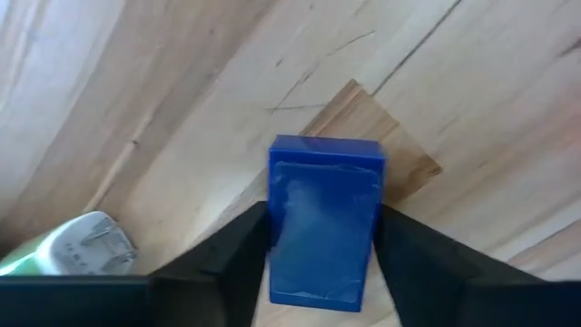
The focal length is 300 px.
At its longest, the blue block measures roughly 0.056 m.
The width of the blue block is 0.030 m.
